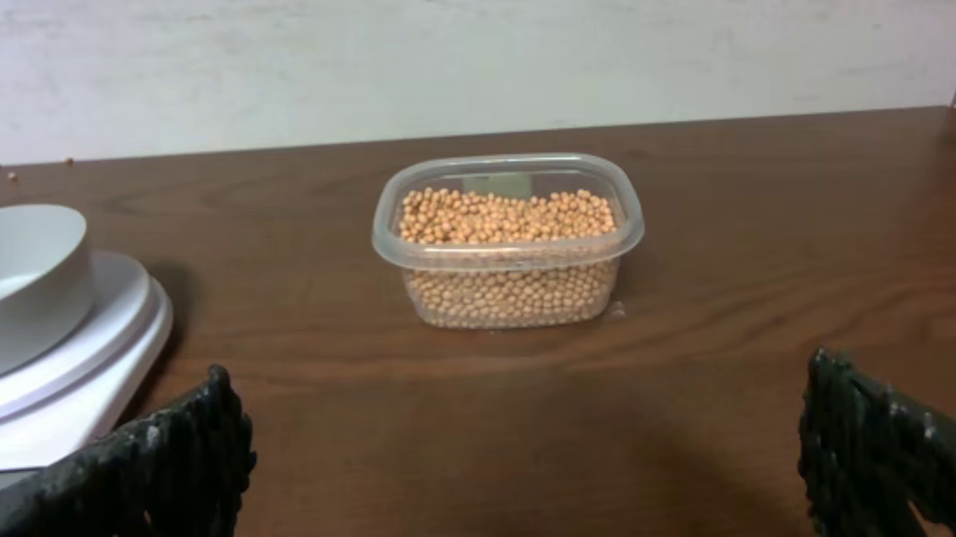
To move the bowl near (25,248) toward the middle of the image, do I slide it right or left? Right.
Assuming grippers parked at each side edge of the image and the closer one picks things up, will the right gripper pick up the white scale near (40,409)? No.
For the longest reach from an image edge to the bowl near (25,248), should the arm enter from the left or right edge? Right.
